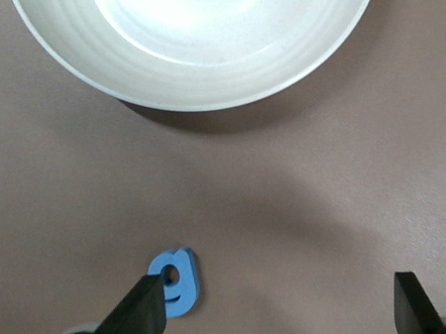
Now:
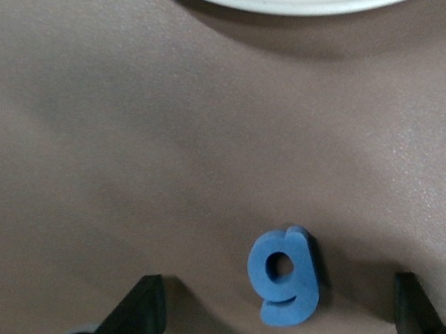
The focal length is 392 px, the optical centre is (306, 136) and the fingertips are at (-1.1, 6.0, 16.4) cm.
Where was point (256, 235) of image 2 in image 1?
[156, 252]
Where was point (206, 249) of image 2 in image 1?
[120, 262]
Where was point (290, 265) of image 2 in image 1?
[177, 274]
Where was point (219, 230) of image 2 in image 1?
[130, 248]
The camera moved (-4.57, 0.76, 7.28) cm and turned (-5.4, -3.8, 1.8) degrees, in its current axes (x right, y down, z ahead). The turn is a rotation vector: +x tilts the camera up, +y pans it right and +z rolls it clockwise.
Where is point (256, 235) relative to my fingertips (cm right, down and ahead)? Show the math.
In image 1: (156, 252)
Lens distortion: small
Corrected for the turn = (156, 252) rotated by (5.4, 3.8, -1.8) degrees = (191, 215)
Parallax in x = 191 - 256 = -65 px
Pixels from centre = 191 - 306 = -115 px
Depth = (focal length * move right - pixels from centre * move ahead) / parallax = (392 * (-4.57) - (-115) * 7.28) / (-65) = (-1791.44 - (-837.2)) / (-65) = -954.24 / (-65) = 14.7 cm
Right of the camera = (x - centre x) * depth / focal length = (256 - 306) * 14.7 / 392 = -1.9 cm
Down from the camera = (y - centre y) * depth / focal length = (235 - 136) * 14.7 / 392 = 3.7 cm
Offset = (right, down, depth) - fingertips = (-1.9, 3.7, 14.7) - (-1.1, 6.0, 16.4) = (-0.8, -2.3, -1.7) cm
If I closed now, would that point be between the fingertips? no
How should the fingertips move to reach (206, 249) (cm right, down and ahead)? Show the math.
In image 1: (120, 262)
Lens distortion: small
Corrected for the turn = (120, 262) rotated by (5.4, 3.8, -1.8) degrees = (158, 224)
Parallax in x = 158 - 206 = -48 px
Pixels from centre = 158 - 306 = -148 px
Depth = (focal length * move right - pixels from centre * move ahead) / parallax = (392 * (-4.57) - (-148) * 7.28) / (-48) = (-1791.44 - (-1077.44)) / (-48) = -714 / (-48) = 14.9 cm
Right of the camera = (x - centre x) * depth / focal length = (206 - 306) * 14.9 / 392 = -3.8 cm
Down from the camera = (y - centre y) * depth / focal length = (249 - 136) * 14.9 / 392 = 4.3 cm
Offset = (right, down, depth) - fingertips = (-3.8, 4.3, 14.9) - (-1.1, 6.0, 16.4) = (-2.7, -1.7, -1.5) cm
If I closed now, would that point be between the fingertips? no
